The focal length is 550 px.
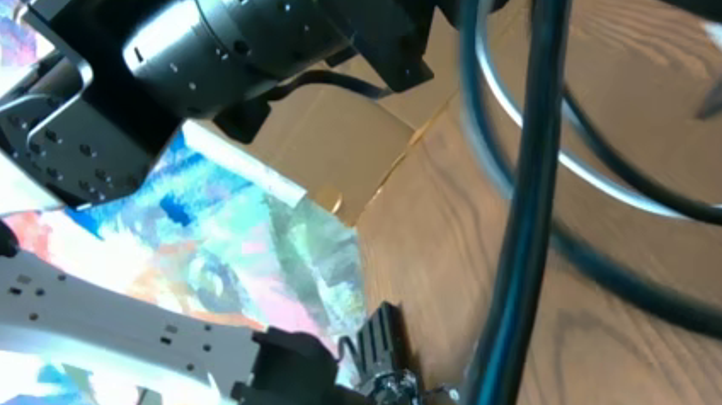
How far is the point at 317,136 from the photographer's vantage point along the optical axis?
0.96 meters

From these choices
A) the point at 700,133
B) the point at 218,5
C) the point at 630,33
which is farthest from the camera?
the point at 630,33

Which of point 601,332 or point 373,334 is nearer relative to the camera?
point 601,332

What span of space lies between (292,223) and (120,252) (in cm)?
30.6

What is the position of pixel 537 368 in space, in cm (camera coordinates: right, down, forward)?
(13.7, 12.8, 40.8)

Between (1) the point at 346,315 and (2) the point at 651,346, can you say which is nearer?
(2) the point at 651,346

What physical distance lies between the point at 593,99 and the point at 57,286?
1.642 feet

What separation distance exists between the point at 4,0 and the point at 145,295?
51.5cm

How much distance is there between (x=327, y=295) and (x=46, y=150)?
87.6 cm

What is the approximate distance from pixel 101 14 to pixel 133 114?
3.7 cm

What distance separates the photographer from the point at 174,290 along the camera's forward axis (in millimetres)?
1069

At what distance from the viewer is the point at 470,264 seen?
1.898 ft

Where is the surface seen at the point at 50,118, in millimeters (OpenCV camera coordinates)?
(-119, -32, 230)

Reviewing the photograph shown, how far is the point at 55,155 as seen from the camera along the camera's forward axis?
24.3 cm

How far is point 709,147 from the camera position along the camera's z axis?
1.237 ft

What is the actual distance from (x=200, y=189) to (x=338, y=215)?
0.24m

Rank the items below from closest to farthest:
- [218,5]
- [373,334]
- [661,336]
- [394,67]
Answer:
[394,67]
[218,5]
[661,336]
[373,334]

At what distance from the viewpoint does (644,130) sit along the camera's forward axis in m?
0.45

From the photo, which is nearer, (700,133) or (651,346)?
(651,346)

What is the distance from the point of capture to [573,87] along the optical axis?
1.967ft

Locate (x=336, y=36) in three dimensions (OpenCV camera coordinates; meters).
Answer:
(-0.007, -0.054, 0.184)

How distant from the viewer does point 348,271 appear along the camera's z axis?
3.512 ft

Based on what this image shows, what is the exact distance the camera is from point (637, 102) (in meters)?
0.48
